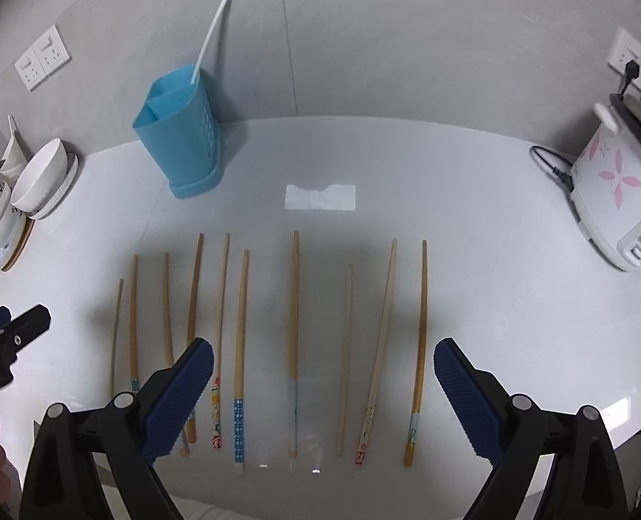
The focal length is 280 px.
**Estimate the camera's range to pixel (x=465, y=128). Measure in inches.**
15.7

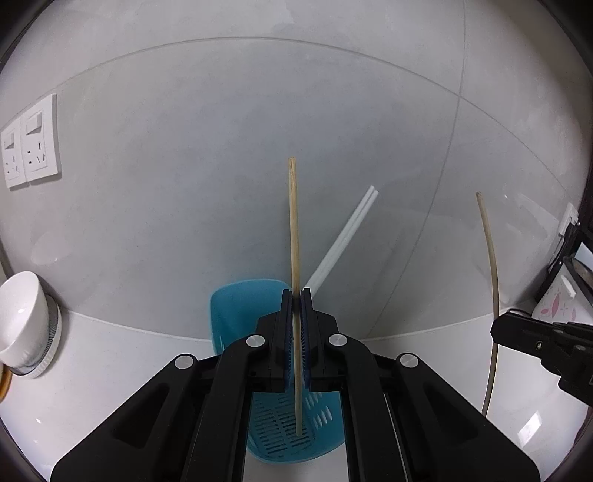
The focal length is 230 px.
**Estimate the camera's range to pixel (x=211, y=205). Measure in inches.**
6.1

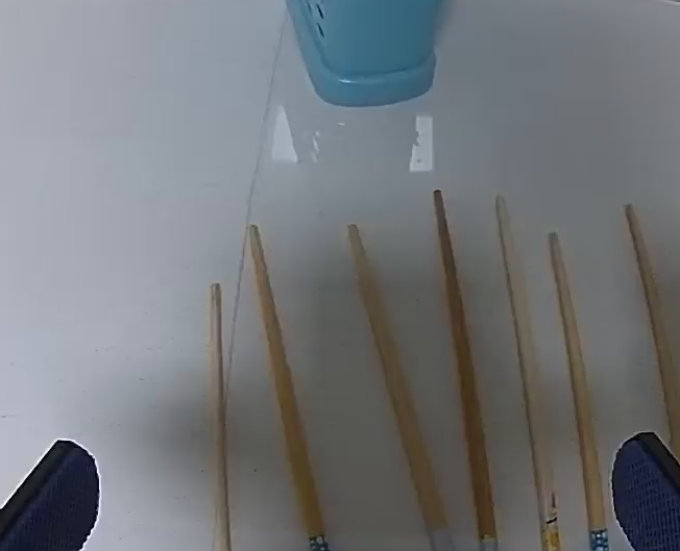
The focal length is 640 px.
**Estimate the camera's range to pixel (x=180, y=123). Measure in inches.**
14.4

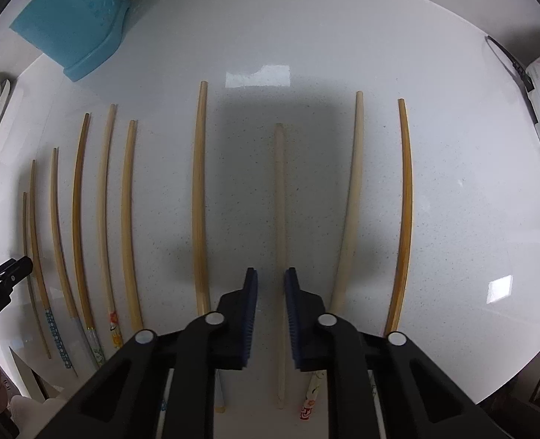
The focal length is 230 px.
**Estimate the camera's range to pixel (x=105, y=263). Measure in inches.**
5.1

